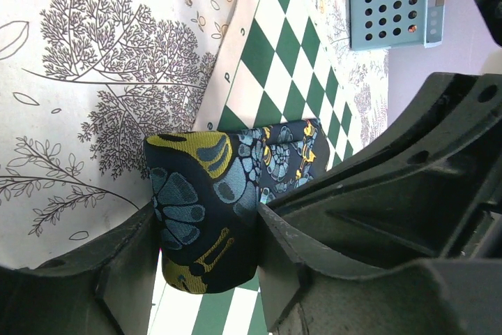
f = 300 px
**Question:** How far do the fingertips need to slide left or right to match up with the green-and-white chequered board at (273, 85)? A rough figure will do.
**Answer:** 5 cm to the right.

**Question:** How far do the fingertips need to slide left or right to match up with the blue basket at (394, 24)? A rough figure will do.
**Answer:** 22 cm to the right.

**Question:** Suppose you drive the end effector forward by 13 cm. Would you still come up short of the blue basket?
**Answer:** Yes.

